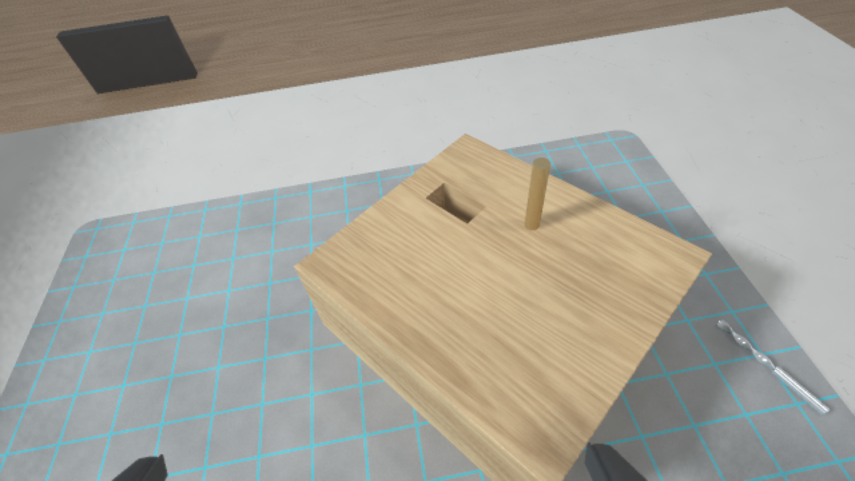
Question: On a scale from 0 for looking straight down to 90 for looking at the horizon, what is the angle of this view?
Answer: about 40°

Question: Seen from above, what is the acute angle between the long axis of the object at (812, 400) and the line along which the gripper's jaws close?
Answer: about 61°

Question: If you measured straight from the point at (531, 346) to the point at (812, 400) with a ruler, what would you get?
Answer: about 16.9 cm

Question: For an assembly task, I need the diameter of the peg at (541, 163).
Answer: about 0.9 cm

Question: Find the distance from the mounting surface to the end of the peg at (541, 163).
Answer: about 4.6 cm

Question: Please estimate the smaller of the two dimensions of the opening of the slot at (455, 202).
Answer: about 1.8 cm

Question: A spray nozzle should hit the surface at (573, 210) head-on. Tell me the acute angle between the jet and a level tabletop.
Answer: about 90°

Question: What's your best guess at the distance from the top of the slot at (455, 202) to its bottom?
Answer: about 2.3 cm

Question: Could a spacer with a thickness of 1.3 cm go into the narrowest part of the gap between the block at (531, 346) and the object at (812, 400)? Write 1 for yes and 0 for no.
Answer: 1

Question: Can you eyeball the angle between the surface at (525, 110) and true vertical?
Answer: about 90°

